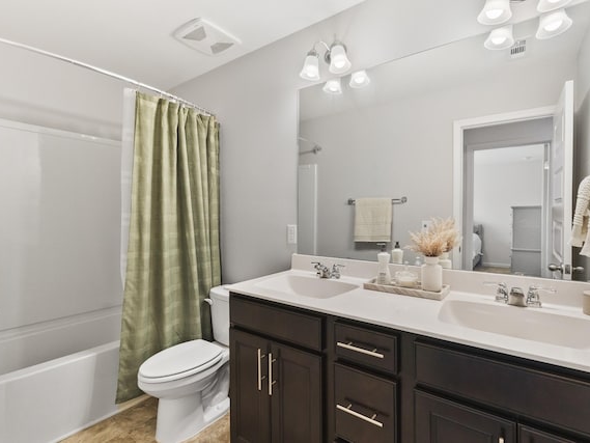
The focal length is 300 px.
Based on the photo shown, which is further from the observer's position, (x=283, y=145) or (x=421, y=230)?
(x=283, y=145)

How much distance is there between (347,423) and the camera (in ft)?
3.58

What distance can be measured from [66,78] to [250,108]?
1539 mm

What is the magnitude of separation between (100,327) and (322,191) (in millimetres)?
2071

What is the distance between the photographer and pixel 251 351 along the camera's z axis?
4.63 ft

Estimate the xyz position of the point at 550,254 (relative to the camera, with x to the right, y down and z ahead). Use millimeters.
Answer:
(1090, 142, 1223)

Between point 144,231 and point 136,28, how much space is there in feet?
4.28

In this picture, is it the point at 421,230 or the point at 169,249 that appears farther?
the point at 169,249

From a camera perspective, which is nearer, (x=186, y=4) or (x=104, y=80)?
(x=186, y=4)

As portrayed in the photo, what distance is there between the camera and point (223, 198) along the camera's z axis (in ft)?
7.95

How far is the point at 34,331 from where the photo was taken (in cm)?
215

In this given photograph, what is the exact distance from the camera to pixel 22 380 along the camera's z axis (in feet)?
5.31

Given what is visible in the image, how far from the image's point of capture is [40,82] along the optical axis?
7.75ft

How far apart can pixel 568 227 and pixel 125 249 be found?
2.27 m

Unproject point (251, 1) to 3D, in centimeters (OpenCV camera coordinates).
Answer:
(-24, -125, 172)

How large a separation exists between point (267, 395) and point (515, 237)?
134cm

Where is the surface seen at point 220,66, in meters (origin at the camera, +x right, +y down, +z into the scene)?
(-0.59, -1.23, 2.42)

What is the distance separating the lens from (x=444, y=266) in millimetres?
1424

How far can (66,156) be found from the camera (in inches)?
90.3

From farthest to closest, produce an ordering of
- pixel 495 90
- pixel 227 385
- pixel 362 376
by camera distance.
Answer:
pixel 227 385 → pixel 495 90 → pixel 362 376

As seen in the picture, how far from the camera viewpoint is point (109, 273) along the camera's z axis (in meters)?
2.51

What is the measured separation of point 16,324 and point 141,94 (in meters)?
1.71

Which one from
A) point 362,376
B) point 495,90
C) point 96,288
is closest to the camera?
point 362,376
